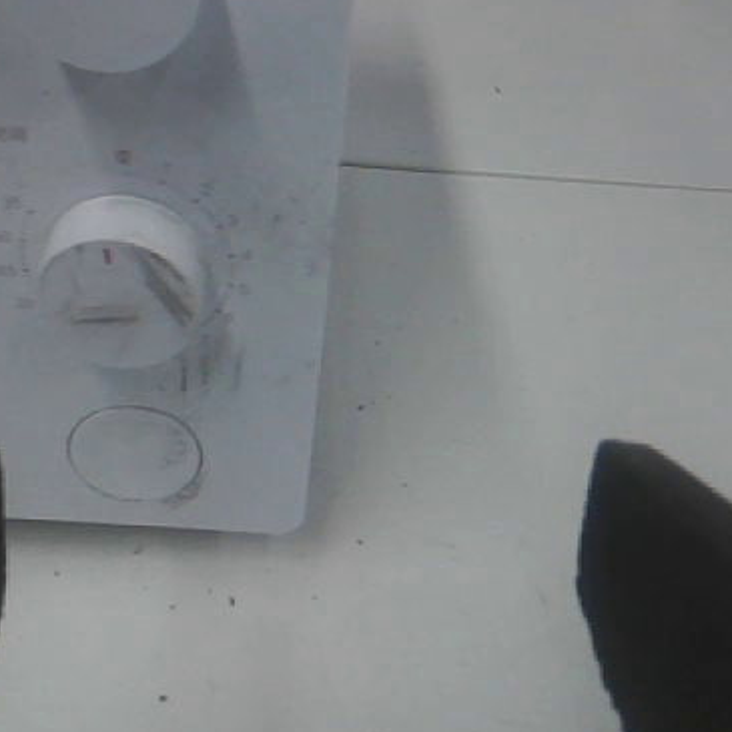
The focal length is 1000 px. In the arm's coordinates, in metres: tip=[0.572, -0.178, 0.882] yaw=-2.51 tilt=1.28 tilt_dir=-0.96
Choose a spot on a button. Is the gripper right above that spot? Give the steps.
Button: pixel (133, 452)
Spot straight below the gripper: below the image
Error right in the image ≈ -0.030 m
Error up in the image ≈ 0.104 m
Image right, in the arm's axes = (cos(yaw), sin(yaw)) = (cos(-2.51), sin(-2.51)) = (-0.807, -0.590)
Image up, in the arm's axes = (-sin(yaw), cos(yaw)) = (0.590, -0.807)
Move = error right * image right + error up * image up = -0.030 * (-0.807, -0.590) + 0.104 * (0.590, -0.807) = (0.086, -0.066) m
New position = tip + move = (0.572, -0.178) + (0.086, -0.066) = (0.658, -0.244) m
Length of the move = sqrt(0.086^2 + (-0.066)^2) = 0.108 m
Lined up (within 0.02 m)? 0.108 >= 0.02, so no
